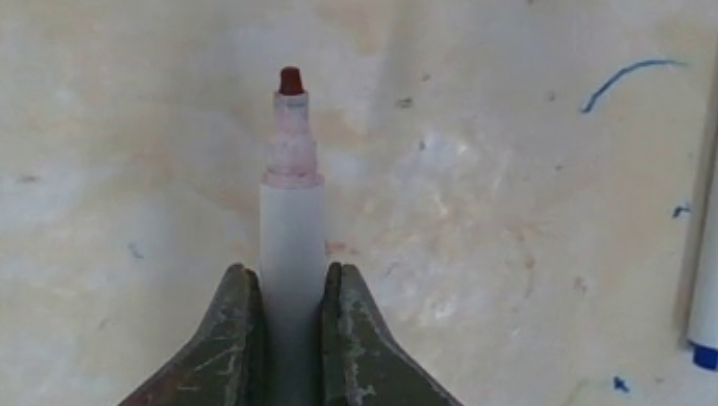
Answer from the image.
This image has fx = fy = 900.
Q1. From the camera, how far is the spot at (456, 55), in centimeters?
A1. Approximately 15.7 cm.

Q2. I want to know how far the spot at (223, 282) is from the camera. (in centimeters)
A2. Approximately 14.9 cm.

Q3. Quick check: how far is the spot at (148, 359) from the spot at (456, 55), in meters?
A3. Approximately 0.077 m.

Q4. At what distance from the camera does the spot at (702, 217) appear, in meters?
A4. Approximately 0.170 m.

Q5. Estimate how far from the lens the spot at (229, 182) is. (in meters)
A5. Approximately 0.156 m.

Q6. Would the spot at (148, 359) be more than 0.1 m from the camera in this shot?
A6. Yep.

